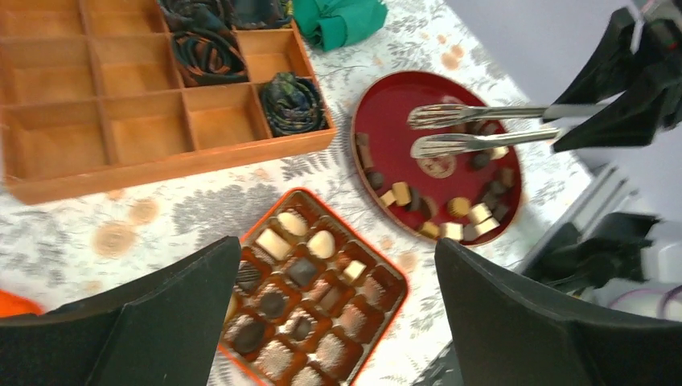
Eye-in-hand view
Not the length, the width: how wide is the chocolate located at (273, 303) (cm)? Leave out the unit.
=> 2.8
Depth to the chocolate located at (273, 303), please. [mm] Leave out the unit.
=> 378
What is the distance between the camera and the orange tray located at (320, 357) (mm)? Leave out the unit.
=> 382
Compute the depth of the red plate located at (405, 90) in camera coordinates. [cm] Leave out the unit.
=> 58.5
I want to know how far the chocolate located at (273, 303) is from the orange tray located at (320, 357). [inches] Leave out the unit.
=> 3.1
